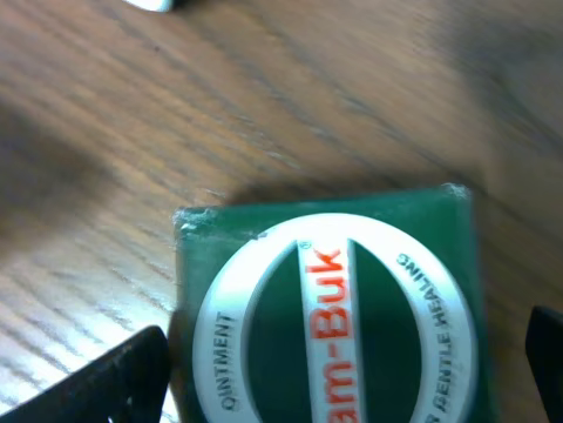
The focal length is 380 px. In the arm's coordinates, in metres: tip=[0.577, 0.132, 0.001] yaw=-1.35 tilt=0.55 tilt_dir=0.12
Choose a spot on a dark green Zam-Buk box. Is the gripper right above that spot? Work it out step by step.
Dark green Zam-Buk box: at (333, 336)
Where the gripper would land: (333, 349)
Offset right in the picture ~ -0.002 m
Offset up in the picture ~ 0.007 m
Picture right, in the arm's axes = (cos(yaw), sin(yaw)) = (cos(-1.35), sin(-1.35)) = (0.219, -0.976)
Picture up, in the arm's axes = (-sin(yaw), cos(yaw)) = (0.976, 0.219)
Move = offset right * picture right + offset up * picture up = -0.002 * (0.219, -0.976) + 0.007 * (0.976, 0.219) = (0.006, 0.003) m
Goal = tip + move = (0.577, 0.132) + (0.006, 0.003) = (0.583, 0.135) m
Distance to move = sqrt(0.006**2 + 0.003**2) = 0.007 m
Lined up (within 0.02 m)? 0.007 < 0.02, so yes
